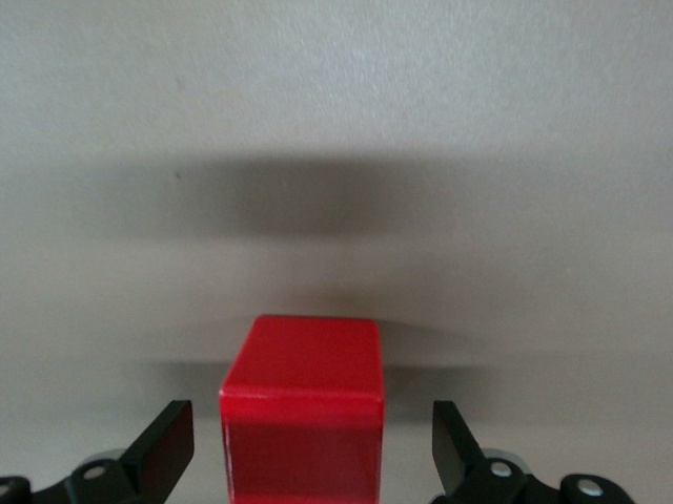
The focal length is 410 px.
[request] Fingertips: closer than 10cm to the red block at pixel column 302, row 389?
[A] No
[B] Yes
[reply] B
